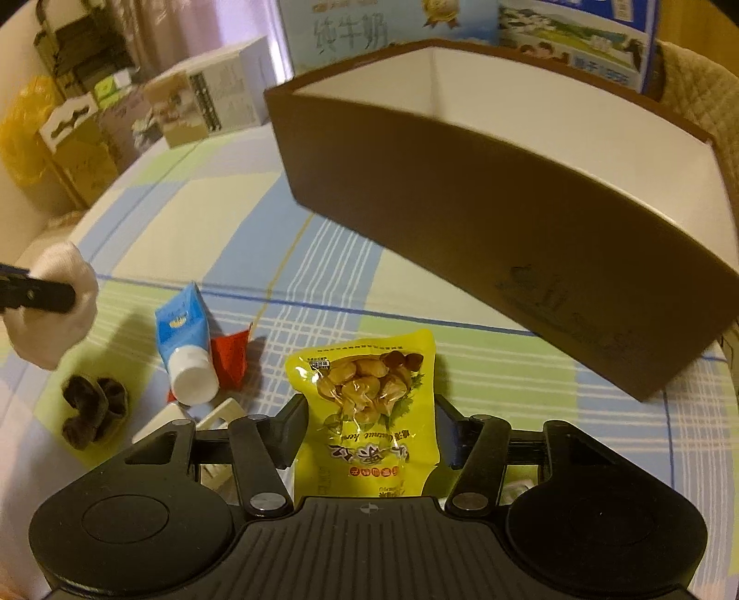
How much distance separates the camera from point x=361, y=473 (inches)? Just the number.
5.3
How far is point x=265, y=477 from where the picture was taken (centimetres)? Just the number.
6.6
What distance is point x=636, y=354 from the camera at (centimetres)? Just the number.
15.3
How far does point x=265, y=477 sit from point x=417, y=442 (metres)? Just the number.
0.084
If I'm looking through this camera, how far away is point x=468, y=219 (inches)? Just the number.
7.3
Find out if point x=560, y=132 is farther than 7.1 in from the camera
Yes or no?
yes
